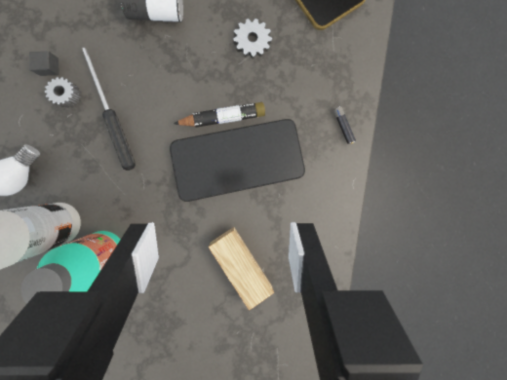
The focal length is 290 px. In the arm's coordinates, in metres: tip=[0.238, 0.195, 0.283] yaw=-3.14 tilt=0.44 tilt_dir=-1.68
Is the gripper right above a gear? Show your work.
Gear: pixel (255, 32)
Going straight down, the gripper lands at: (227, 200)
Gap right in the picture ≈ 0.031 m
Gap up in the picture ≈ 0.196 m
Picture right, in the arm's axes = (cos(yaw), sin(yaw)) = (cos(-3.14), sin(-3.14)) = (-1.000, -0.002)
Picture up, in the arm's axes = (-sin(yaw), cos(yaw)) = (0.002, -1.000)
Move = gap right * picture right + gap up * picture up = 0.031 * (-1.000, -0.002) + 0.196 * (0.002, -1.000) = (-0.031, -0.196) m
New position = tip + move = (0.238, 0.195) + (-0.031, -0.196) = (0.207, -0.001) m
Distance to move = sqrt((-0.031)^2 + (-0.196)^2) = 0.198 m
Lined up (within 0.02 m)? 0.198 >= 0.02, so no
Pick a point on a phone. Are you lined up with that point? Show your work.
Phone: pixel (236, 160)
Going straight down, the gripper lands at: (227, 200)
Gap right in the picture ≈ 0.009 m
Gap up in the picture ≈ 0.046 m
Picture right, in the arm's axes = (cos(yaw), sin(yaw)) = (cos(-3.14), sin(-3.14)) = (-1.000, -0.002)
Picture up, in the arm's axes = (-sin(yaw), cos(yaw)) = (0.002, -1.000)
Move = gap right * picture right + gap up * picture up = 0.009 * (-1.000, -0.002) + 0.046 * (0.002, -1.000) = (-0.009, -0.046) m
New position = tip + move = (0.238, 0.195) + (-0.009, -0.046) = (0.229, 0.149) m
Distance to move = sqrt((-0.009)^2 + (-0.046)^2) = 0.047 m
Lined up (within 0.02 m)? 0.047 >= 0.02, so no
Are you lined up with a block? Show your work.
Block: pixel (241, 268)
Going straight down, the gripper lands at: (227, 200)
Gap right in the picture ≈ 0.016 m
Gap up in the picture ≈ -0.069 m
Picture right, in the arm's axes = (cos(yaw), sin(yaw)) = (cos(-3.14), sin(-3.14)) = (-1.000, -0.002)
Picture up, in the arm's axes = (-sin(yaw), cos(yaw)) = (0.002, -1.000)
Move = gap right * picture right + gap up * picture up = 0.016 * (-1.000, -0.002) + (-0.069) * (0.002, -1.000) = (-0.016, 0.069) m
New position = tip + move = (0.238, 0.195) + (-0.016, 0.069) = (0.222, 0.264) m
Distance to move = sqrt((-0.016)^2 + 0.069^2) = 0.071 m
Lined up (within 0.02 m)? 0.071 >= 0.02, so no
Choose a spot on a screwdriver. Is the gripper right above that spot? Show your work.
Screwdriver: pixel (113, 126)
Going straight down, the gripper lands at: (227, 200)
Gap right in the picture ≈ -0.125 m
Gap up in the picture ≈ 0.081 m
Picture right, in the arm's axes = (cos(yaw), sin(yaw)) = (cos(-3.14), sin(-3.14)) = (-1.000, -0.002)
Picture up, in the arm's axes = (-sin(yaw), cos(yaw)) = (0.002, -1.000)
Move = gap right * picture right + gap up * picture up = -0.125 * (-1.000, -0.002) + 0.081 * (0.002, -1.000) = (0.125, -0.081) m
New position = tip + move = (0.238, 0.195) + (0.125, -0.081) = (0.363, 0.114) m
Distance to move = sqrt(0.125^2 + (-0.081)^2) = 0.149 m
Lined up (within 0.02 m)? 0.149 >= 0.02, so no
